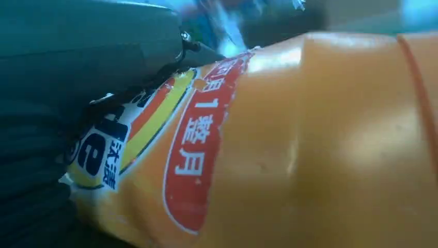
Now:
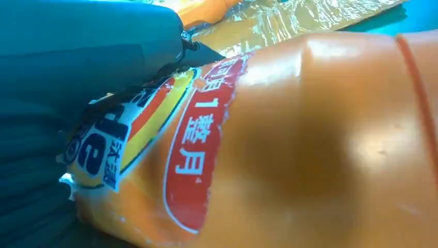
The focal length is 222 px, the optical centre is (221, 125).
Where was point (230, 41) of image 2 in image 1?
hidden
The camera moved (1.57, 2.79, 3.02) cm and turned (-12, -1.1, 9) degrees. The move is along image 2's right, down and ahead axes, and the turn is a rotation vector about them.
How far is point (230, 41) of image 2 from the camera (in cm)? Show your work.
In image 1: hidden, so can't triangulate
Estimated depth ≈ 33.7 cm
